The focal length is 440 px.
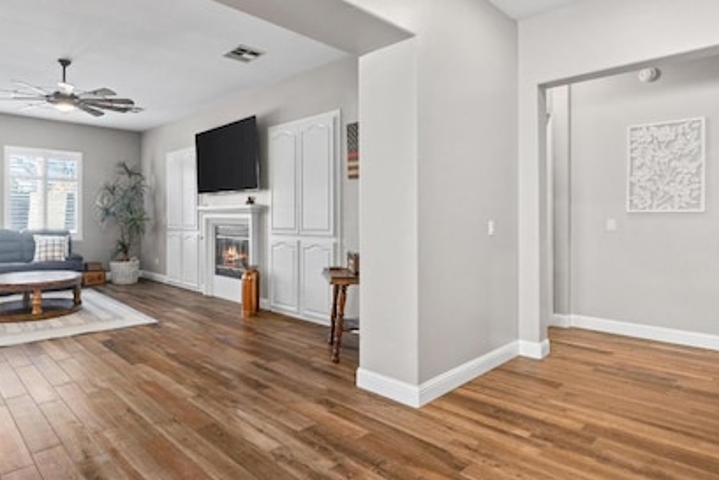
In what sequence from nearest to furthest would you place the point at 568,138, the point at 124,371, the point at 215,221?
the point at 124,371 < the point at 568,138 < the point at 215,221

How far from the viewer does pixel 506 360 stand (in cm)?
376

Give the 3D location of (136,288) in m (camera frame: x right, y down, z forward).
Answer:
(-3.67, 0.79, 6.86)

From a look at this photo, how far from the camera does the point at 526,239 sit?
390cm

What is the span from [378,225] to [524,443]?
1.45 metres

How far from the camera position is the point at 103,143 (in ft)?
24.9

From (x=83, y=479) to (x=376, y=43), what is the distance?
2825 mm

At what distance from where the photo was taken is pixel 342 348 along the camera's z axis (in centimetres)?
397

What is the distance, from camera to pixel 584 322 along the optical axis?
4.93 meters

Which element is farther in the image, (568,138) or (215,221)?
(215,221)

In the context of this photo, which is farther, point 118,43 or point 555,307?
point 555,307

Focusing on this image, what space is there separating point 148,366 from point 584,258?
428cm

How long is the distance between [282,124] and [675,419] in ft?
14.5

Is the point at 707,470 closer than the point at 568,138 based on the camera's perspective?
Yes

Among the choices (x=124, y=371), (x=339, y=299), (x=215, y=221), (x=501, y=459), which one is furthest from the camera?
(x=215, y=221)

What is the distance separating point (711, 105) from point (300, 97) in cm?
384

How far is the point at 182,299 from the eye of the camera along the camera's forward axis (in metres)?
6.02

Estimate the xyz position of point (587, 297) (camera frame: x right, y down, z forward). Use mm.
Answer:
(2265, 567, 4921)

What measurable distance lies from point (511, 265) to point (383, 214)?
143 cm

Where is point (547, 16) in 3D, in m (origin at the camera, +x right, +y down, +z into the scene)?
(1.46, -1.79, 3.71)

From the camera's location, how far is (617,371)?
143 inches

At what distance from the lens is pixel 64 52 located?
13.1ft

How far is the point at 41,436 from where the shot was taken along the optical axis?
7.15 feet
